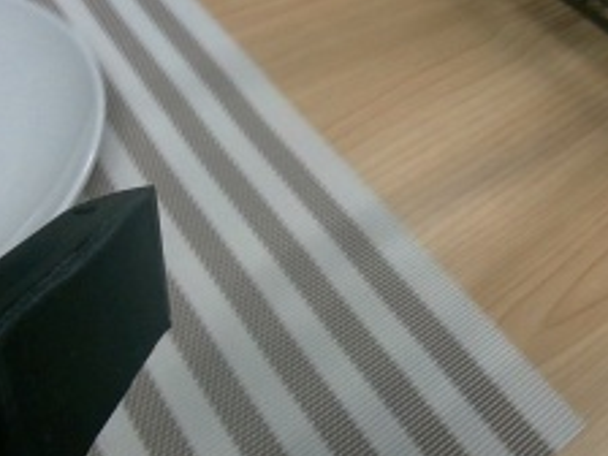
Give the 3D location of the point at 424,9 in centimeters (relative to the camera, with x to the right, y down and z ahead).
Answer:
(6.4, -11.7, 30.3)

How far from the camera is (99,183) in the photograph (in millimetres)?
253

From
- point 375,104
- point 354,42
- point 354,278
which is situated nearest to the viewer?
point 354,278

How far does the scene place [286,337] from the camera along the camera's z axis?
21.2 centimetres

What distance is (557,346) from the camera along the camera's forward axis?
0.202m

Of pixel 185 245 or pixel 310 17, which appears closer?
pixel 185 245

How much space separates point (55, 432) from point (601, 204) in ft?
0.731

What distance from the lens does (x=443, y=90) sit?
27.1cm

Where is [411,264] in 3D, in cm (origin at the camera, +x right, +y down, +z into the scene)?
(4.1, 1.4, 22.3)

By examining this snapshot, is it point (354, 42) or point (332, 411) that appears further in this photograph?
point (354, 42)

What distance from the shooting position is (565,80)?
27.0 centimetres

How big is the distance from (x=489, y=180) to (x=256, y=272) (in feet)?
0.340

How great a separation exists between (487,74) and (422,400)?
161 millimetres

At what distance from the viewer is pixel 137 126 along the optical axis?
0.268m

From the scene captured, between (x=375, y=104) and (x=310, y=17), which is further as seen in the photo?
(x=310, y=17)

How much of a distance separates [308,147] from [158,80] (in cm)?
8.2

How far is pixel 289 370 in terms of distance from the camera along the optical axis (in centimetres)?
20.5

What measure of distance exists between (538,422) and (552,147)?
0.121m

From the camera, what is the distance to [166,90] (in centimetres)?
27.9

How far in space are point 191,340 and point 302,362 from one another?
0.040 metres

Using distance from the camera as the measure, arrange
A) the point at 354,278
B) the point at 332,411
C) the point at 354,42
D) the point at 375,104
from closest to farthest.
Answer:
the point at 332,411
the point at 354,278
the point at 375,104
the point at 354,42

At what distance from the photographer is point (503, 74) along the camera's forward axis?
274mm

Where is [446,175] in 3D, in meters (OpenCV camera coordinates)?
(0.061, -0.022, 0.244)
